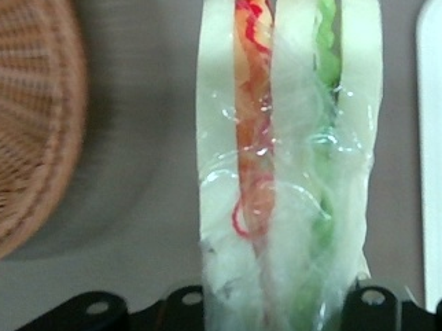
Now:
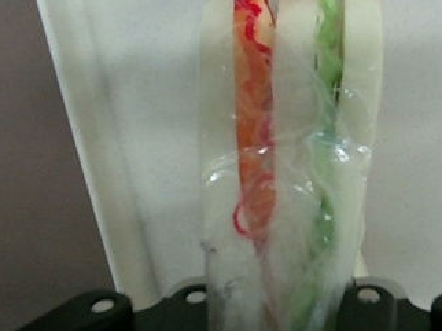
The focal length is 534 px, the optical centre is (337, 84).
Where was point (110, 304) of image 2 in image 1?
on the gripper
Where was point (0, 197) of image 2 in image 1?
hidden
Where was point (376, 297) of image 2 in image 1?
on the gripper
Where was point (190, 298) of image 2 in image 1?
on the gripper
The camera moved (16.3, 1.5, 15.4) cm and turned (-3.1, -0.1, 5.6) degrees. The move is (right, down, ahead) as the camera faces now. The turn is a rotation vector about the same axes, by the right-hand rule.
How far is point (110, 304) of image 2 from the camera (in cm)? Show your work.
In image 1: it moves with the camera, so can't triangulate
Depth by eye ≈ 11.4 cm
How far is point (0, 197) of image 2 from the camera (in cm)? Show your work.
In image 1: hidden, so can't triangulate
Depth by eye ≈ 22.6 cm
